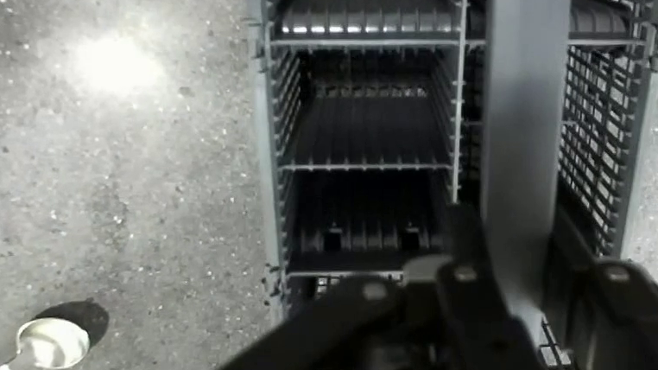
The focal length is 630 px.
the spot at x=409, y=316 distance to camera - 0.12 m
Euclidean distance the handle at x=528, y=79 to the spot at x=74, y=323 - 0.35 m
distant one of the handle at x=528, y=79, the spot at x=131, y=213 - The spot at x=131, y=213
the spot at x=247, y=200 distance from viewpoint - 0.38 m
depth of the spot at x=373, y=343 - 0.11 m
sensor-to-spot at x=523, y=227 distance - 0.15 m
